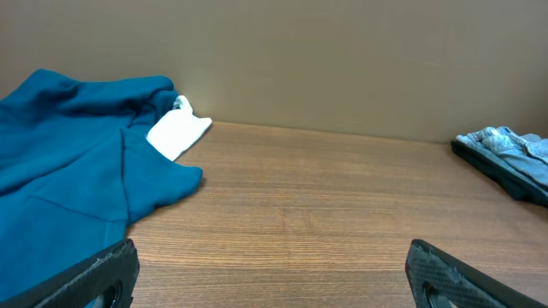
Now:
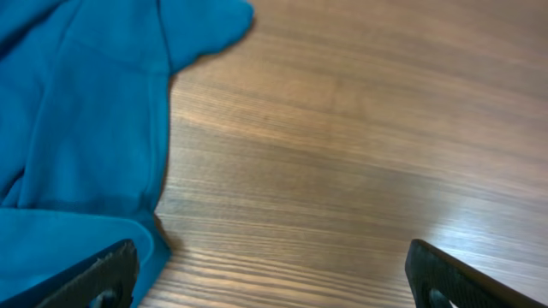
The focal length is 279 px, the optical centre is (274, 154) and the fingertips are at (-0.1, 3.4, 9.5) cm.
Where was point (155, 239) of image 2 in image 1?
out of view
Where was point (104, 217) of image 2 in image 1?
out of view
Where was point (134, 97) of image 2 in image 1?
[89, 241]
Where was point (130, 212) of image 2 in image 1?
out of view
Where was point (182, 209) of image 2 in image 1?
out of view
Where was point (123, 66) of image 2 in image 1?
[83, 216]
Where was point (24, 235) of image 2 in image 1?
out of view
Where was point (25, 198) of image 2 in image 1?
out of view
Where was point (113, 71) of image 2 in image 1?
[71, 220]
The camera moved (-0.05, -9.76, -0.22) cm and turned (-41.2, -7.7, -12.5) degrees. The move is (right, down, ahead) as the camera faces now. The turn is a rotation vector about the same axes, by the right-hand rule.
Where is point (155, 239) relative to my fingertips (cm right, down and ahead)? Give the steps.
Match in image 1: out of view, so can't triangulate
Estimated depth ≈ 23.0 cm
Right of the camera = (x - centre x) · depth / focal length = (155 - 274) · 23.0 / 279 = -9.8 cm
Down from the camera = (y - centre y) · depth / focal length = (239 - 154) · 23.0 / 279 = 7.0 cm
From the fingertips = (right, down, depth) - fingertips = (-9.8, 7.0, 23.0) - (-0.1, 3.4, 9.5) = (-9.7, 3.6, 13.5) cm
Between the fingers? no
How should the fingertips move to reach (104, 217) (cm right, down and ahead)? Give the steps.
Match in image 1: out of view, so can't triangulate
Estimated depth ≈ 22.0 cm
Right of the camera ≈ -13.6 cm
Down from the camera ≈ 5.0 cm
From the fingertips = (right, down, depth) - fingertips = (-13.6, 5.0, 22.0) - (-0.1, 3.4, 9.5) = (-13.5, 1.6, 12.5) cm
Between the fingers? no
